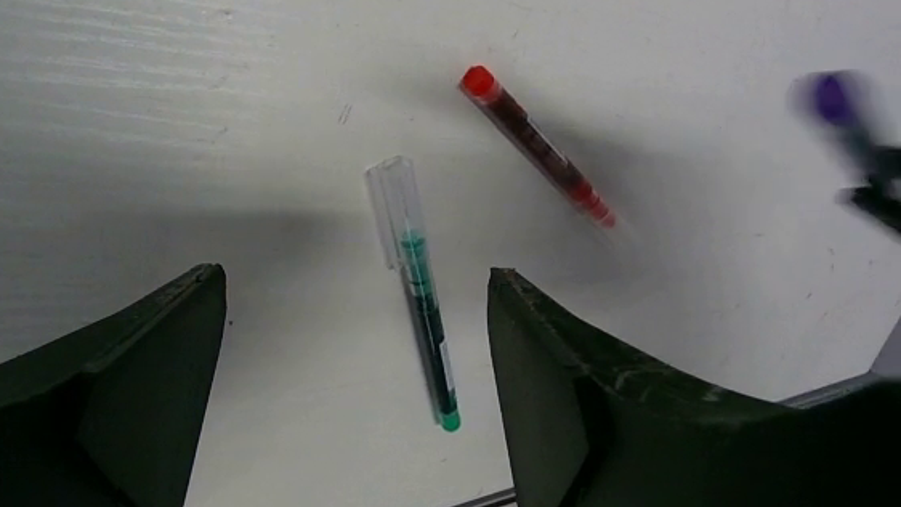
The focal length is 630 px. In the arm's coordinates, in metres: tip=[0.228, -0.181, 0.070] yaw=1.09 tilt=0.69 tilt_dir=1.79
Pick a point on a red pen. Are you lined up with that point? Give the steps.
Red pen: at (478, 84)
Spot straight below the gripper: (259, 193)
Offset right in the image: about 0.077 m
Offset up in the image: about 0.025 m
Image right, in the arm's axes = (cos(yaw), sin(yaw)) = (cos(1.09), sin(1.09)) = (0.462, 0.887)
Image up, in the arm's axes = (-sin(yaw), cos(yaw)) = (-0.887, 0.462)
Move = offset right * image right + offset up * image up = 0.077 * (0.462, 0.887) + 0.025 * (-0.887, 0.462) = (0.013, 0.080) m
Target = tip + move = (0.228, -0.181) + (0.013, 0.080) = (0.241, -0.101) m
Length of the move = sqrt(0.013^2 + 0.080^2) = 0.081 m
Lined up (within 0.02 m)? 0.081 >= 0.02, so no
